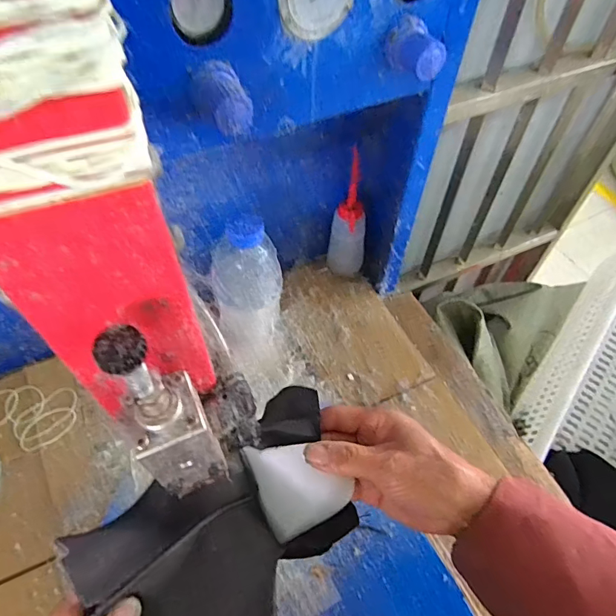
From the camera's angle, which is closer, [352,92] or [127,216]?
[127,216]

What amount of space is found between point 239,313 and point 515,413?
51.6cm

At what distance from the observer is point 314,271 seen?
67.9cm

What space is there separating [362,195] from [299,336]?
0.21 meters

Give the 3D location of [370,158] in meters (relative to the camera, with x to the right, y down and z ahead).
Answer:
(0.079, -0.192, 0.603)

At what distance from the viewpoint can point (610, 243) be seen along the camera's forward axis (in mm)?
1613

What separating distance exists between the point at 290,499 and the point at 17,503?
13.40 inches

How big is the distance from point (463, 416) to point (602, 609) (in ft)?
0.93

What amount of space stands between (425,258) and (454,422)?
0.43 meters

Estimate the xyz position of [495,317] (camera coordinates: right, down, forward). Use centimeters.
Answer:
(31.6, 1.9, 77.8)

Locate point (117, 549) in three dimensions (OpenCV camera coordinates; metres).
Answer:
(-0.130, 0.164, 0.294)

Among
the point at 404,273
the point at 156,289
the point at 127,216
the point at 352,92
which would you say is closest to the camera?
the point at 127,216

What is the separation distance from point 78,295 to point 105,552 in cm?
22.0

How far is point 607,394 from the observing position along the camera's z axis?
0.83 metres

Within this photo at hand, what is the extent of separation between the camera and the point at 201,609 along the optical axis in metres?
0.29

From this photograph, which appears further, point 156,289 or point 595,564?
point 595,564

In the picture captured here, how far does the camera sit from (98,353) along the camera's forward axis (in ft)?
0.52

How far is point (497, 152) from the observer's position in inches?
31.93

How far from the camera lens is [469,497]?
30.7 centimetres

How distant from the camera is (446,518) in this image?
31.1 centimetres

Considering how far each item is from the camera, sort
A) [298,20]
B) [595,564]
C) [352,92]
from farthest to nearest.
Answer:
[352,92]
[298,20]
[595,564]

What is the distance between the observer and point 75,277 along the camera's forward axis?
15.4cm
